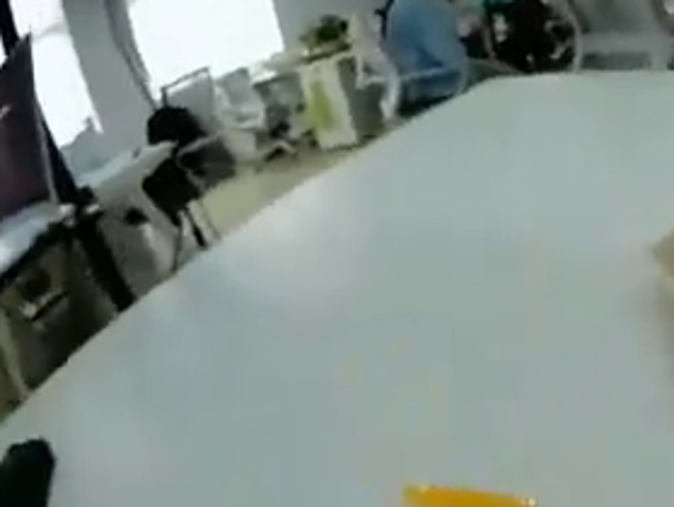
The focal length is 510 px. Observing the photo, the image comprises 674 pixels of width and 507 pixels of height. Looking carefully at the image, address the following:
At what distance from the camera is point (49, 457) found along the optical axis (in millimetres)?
404

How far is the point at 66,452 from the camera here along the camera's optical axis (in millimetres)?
418

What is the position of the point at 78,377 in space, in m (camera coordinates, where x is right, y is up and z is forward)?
(-0.309, -0.131, 0.530)

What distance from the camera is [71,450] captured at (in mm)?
421

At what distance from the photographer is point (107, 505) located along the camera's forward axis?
1.184ft

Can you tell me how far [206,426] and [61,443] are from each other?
0.518ft

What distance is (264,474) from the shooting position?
1.307 feet

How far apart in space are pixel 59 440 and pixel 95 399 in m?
0.070

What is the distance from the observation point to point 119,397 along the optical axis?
1.641 feet

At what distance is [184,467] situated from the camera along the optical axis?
1.334 feet

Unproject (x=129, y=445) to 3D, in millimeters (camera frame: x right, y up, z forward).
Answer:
(-205, -170, 431)

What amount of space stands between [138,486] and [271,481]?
4.72 inches

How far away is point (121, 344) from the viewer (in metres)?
0.601

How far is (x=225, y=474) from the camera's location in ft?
1.310

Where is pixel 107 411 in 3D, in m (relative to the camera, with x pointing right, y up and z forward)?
(-0.246, -0.152, 0.476)
